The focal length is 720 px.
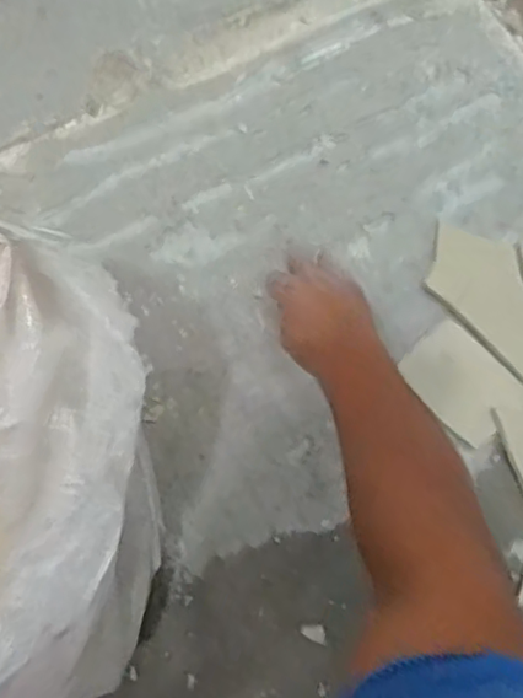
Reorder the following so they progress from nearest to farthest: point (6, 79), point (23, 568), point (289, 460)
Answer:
point (23, 568), point (289, 460), point (6, 79)

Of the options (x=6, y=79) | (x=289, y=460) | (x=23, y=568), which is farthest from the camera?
(x=6, y=79)

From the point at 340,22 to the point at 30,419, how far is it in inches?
24.75

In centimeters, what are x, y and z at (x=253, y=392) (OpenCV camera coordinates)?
(-0.9, 3.9, 71.1)

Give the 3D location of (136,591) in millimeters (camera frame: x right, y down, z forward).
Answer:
(-90, 169, 534)

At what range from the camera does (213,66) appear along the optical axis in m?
0.794

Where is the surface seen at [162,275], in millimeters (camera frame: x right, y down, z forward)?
(-101, -77, 729)

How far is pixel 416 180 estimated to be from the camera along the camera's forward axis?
30.03 inches

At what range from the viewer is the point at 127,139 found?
0.775 metres

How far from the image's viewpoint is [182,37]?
79.5 cm

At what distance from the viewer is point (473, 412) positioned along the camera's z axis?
706 millimetres

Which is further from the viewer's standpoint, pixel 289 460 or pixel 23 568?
pixel 289 460

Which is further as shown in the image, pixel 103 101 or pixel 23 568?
pixel 103 101

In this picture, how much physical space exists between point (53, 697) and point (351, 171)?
0.552 m

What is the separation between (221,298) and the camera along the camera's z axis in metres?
0.730

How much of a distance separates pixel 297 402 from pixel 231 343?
0.086m

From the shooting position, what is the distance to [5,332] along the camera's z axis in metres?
0.407

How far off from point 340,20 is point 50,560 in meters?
0.714

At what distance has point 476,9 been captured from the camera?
2.723 feet

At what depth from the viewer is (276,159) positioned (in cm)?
76.9

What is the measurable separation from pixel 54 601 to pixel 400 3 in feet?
2.520

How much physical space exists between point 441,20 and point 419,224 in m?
0.273

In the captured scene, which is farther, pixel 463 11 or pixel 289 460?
pixel 463 11
